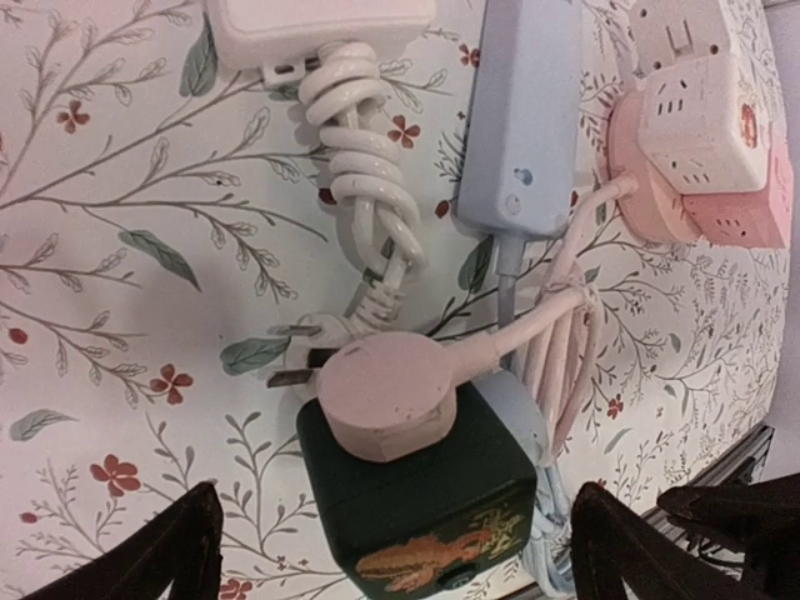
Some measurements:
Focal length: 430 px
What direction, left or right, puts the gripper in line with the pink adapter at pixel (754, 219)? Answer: Right
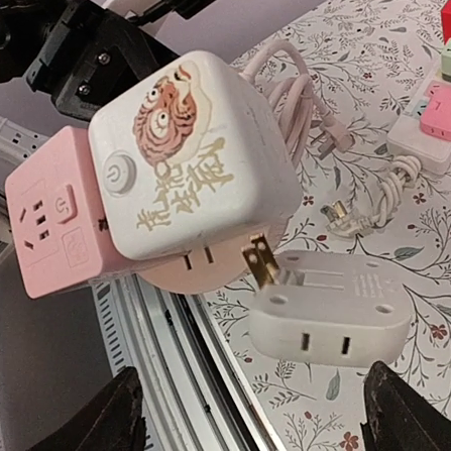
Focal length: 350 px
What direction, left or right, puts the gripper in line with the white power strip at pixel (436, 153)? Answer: Right
